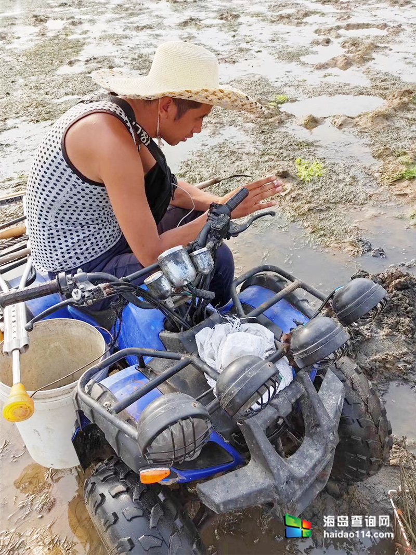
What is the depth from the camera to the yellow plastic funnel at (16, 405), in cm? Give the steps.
Opposite edges: (18, 383), (18, 422)
Physical size parallel to the image plane ≈ 14.6 cm
Apparent size = 422 - 383 = 39 px
Focal length ≈ 430 px
Depth = focal length * physical size / apparent size = 430 * 14.6 / 39 = 161.0 cm
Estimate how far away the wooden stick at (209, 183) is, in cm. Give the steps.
Opposite edges: (197, 187), (220, 178)
Physical size parallel to the image plane ≈ 17.2 cm
Apparent size = sqrt((220 - 197)^2 + (187 - 178)^2) = 25 px
Depth = focal length * physical size / apparent size = 430 * 17.2 / 25 = 295.8 cm
